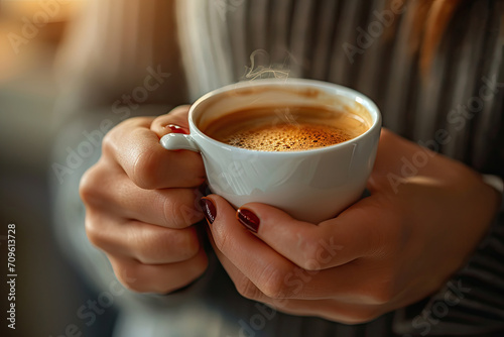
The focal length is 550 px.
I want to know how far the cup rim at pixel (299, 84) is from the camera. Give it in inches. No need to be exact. 11 inches
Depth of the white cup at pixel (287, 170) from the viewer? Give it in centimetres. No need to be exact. 21 centimetres
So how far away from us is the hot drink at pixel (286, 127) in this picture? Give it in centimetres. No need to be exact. 28 centimetres
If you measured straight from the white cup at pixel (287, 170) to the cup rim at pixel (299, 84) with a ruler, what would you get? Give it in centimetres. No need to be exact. 8 centimetres
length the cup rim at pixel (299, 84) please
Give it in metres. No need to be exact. 0.09 metres
